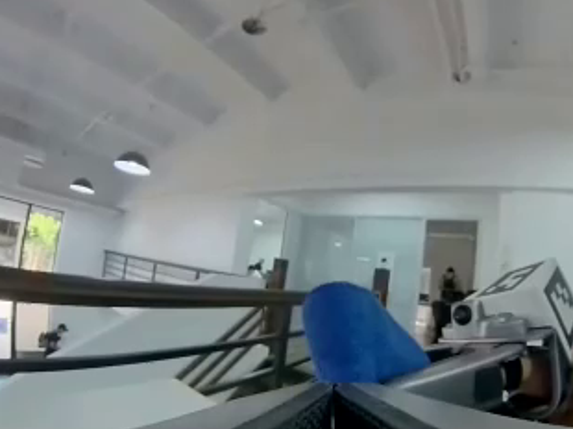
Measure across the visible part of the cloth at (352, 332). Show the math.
True span ≈ 6.1 cm
Edges: (305, 332), (405, 332)
Span in pixels = 405 - 305 = 100 px
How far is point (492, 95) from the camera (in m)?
2.67
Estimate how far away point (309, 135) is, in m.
3.68
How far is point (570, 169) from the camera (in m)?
2.21
